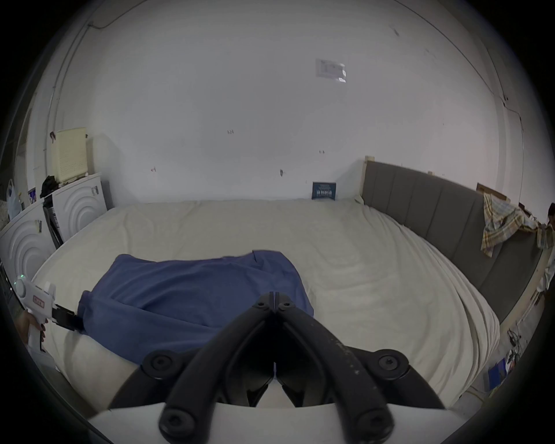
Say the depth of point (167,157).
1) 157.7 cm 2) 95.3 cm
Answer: 2) 95.3 cm
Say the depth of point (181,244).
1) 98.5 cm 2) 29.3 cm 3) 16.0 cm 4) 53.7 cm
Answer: 4) 53.7 cm
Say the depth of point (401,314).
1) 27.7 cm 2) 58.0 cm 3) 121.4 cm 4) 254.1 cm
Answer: 1) 27.7 cm
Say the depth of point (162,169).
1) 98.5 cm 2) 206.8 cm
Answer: 1) 98.5 cm
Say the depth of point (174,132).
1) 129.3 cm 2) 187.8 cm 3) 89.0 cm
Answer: 3) 89.0 cm
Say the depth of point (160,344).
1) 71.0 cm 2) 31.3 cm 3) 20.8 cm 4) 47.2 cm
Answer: 3) 20.8 cm
